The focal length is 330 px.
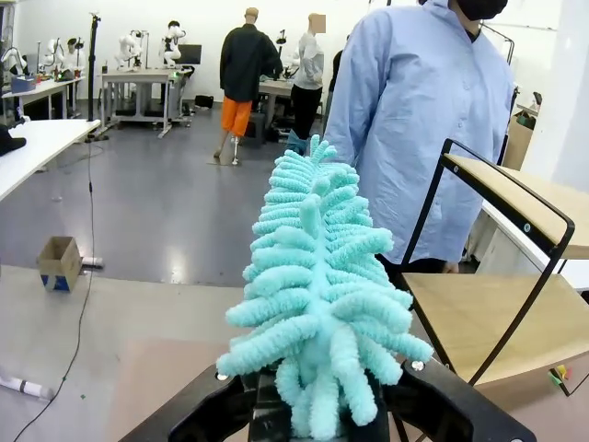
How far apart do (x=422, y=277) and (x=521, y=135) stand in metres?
2.030

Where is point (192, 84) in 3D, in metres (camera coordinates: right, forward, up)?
(-2.062, 5.630, 2.925)

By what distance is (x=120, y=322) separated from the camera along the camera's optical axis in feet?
5.165

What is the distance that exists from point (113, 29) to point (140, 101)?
180.2cm

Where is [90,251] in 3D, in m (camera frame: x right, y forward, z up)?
(-1.489, 2.026, -0.096)

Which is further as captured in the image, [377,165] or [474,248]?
[474,248]

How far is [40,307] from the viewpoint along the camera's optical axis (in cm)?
149.7

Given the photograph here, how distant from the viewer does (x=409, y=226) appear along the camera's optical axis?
68.3cm

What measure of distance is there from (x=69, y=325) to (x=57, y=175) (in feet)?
7.722

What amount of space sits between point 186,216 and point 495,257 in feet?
7.557

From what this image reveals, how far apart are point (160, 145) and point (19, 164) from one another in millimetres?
3393

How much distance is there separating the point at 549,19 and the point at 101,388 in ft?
17.409

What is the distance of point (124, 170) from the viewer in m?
3.229

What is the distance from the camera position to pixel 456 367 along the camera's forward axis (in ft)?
1.039

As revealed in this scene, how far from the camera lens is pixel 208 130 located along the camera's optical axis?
4925 mm

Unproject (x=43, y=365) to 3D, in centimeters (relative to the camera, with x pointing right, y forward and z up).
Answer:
(-127.6, 120.6, -62.8)

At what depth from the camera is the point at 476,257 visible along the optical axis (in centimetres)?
219.6

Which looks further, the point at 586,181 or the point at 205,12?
the point at 205,12

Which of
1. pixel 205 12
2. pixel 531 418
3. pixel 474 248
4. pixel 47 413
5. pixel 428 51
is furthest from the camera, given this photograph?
pixel 205 12

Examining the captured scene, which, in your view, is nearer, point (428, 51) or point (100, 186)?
point (428, 51)

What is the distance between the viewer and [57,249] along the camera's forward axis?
1.681 m

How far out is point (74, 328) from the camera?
1.454 meters

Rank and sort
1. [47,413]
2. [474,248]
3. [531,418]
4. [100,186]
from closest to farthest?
1. [531,418]
2. [47,413]
3. [474,248]
4. [100,186]
